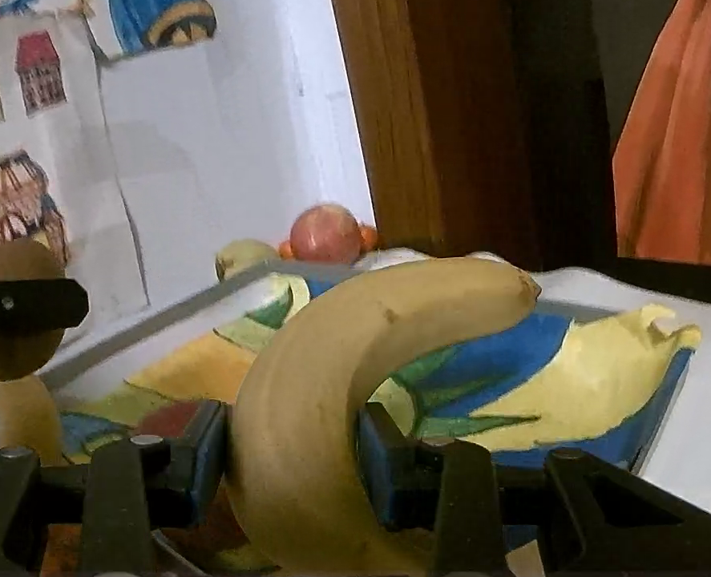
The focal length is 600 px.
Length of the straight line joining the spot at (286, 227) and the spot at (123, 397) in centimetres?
It's about 26.1 cm.
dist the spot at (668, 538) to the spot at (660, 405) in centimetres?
Somewhere around 20.0 cm.
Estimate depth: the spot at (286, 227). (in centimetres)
Roughly 59.5 cm from the viewpoint.
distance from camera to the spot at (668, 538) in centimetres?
I'd say 6.3 cm.
